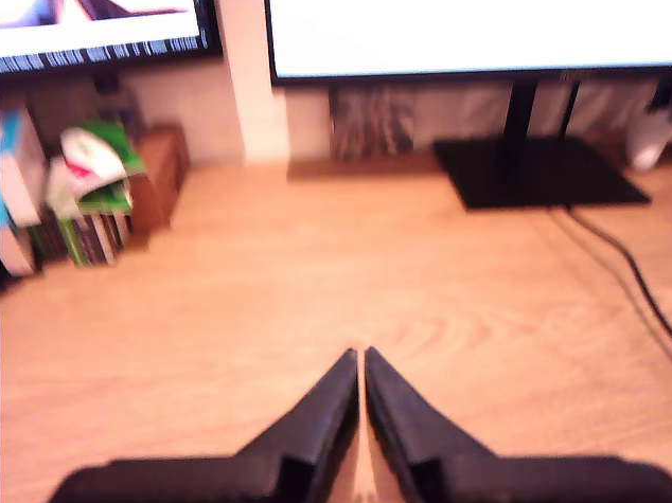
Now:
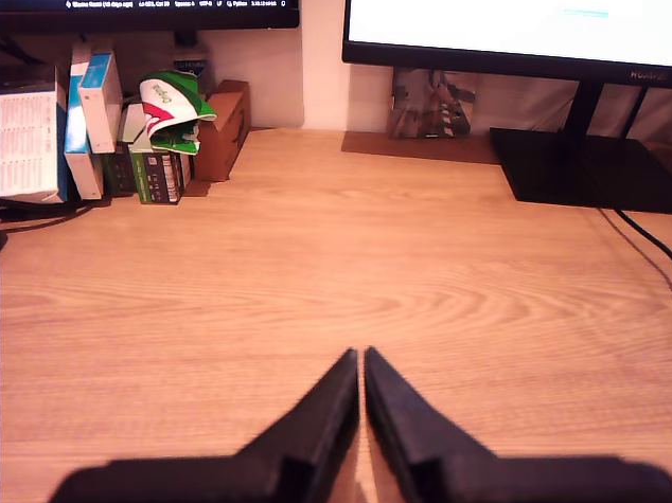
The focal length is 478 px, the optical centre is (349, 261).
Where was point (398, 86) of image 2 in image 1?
[335, 109]
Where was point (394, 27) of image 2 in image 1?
[320, 55]
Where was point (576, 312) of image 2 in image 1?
[538, 327]
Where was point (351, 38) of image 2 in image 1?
[279, 74]
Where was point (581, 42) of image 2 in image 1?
[507, 51]
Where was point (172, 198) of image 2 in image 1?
[109, 260]
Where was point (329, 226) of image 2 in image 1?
[280, 267]
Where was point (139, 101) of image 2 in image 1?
[63, 161]
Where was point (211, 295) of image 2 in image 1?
[160, 365]
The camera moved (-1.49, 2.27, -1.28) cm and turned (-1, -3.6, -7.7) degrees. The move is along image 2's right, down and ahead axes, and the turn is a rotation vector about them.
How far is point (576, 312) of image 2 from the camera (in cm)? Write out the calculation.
In image 1: (538, 327)
Lens distortion: small
Corrected for the turn = (538, 327) rotated by (1, 3.6, 7.7) degrees = (563, 348)
Disparity in y = 348 − 312 = 36 px
Pixels from centre = 348 − 261 = 87 px
Depth = (focal length × move down − pixels from centre × move ahead) / disparity = (478 × 2.27 − 87 × (-1.28)) / 36 = (1085.06 − (-111.36)) / 36 = 1196.42 / 36 = 33.2 cm
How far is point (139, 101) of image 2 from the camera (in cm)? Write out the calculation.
In image 1: (63, 161)
Lens distortion: small
Corrected for the turn = (63, 161) rotated by (1, 3.6, 7.7) degrees = (117, 121)
Disparity in x = 117 − 139 = -22 px
Pixels from centre = 117 − 349 = -232 px
Depth = (focal length × move right − pixels from centre × move ahead) / disparity = (478 × (-1.49) − (-232) × (-1.28)) / (-22) = (-712.22 − 296.96) / (-22) = -1009.18 / (-22) = 45.9 cm
